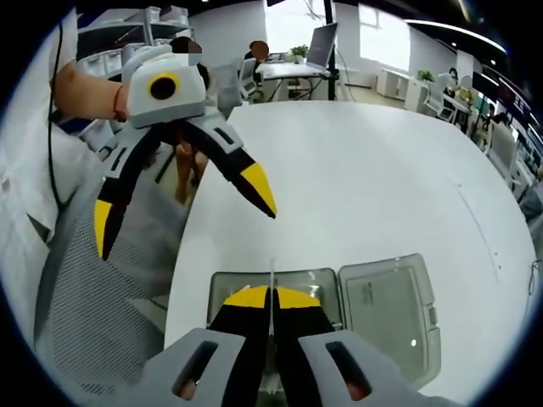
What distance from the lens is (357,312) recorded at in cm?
13.6

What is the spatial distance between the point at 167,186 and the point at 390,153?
1.768 meters

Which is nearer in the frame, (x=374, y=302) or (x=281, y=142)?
(x=374, y=302)

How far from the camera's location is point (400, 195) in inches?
10.08

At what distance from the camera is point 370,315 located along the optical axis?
133 millimetres

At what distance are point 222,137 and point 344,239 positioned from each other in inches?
7.45

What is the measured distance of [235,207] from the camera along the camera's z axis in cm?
27.4

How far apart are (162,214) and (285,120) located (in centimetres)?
40.0

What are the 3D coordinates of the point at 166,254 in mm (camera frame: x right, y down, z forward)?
(-157, 71, 227)

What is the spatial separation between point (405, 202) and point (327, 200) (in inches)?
5.63

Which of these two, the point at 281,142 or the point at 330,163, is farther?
the point at 281,142

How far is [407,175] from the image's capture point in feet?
0.943

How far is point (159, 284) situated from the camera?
201 mm

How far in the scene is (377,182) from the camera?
279 mm

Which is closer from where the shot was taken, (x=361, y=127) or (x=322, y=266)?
(x=322, y=266)

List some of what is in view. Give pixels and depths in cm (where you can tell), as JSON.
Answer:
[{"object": "box", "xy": [222, 284], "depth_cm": 15.8}, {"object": "mesh chair seat", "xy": [111, 289]}, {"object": "thin clear divider", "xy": [271, 273]}]

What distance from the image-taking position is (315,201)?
0.871 feet

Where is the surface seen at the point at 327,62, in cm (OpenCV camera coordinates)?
(21.5, -56.0, 50.0)
